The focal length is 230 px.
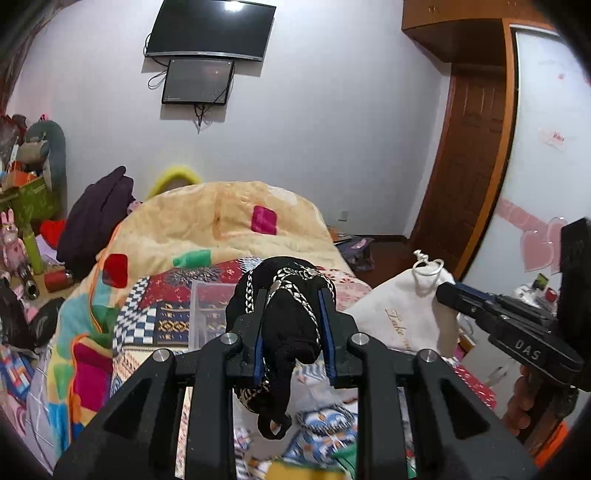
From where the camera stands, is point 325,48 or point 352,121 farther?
point 352,121

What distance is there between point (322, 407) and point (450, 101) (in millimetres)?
2490

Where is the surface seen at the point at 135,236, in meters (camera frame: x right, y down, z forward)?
(-0.456, -0.004, 0.528)

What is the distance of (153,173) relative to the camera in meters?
1.204

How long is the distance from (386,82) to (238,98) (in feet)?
3.849

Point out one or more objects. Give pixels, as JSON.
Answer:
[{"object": "black chain-trimmed pouch", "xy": [284, 292]}]

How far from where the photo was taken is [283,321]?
0.091 metres

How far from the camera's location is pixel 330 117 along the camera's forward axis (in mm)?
1427

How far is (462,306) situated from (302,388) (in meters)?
0.203

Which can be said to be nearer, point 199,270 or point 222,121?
point 199,270

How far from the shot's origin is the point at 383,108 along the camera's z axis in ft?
4.950

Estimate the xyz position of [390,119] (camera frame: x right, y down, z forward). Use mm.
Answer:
(784, -981, 1574)

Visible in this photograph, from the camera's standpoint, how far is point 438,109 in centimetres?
166.0

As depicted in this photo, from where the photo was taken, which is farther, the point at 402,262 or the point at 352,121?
the point at 402,262

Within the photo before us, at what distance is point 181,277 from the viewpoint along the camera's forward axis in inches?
15.19

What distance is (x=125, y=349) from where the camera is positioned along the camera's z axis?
20.3 centimetres

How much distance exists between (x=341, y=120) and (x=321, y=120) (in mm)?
160

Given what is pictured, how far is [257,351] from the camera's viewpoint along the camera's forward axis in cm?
7.4
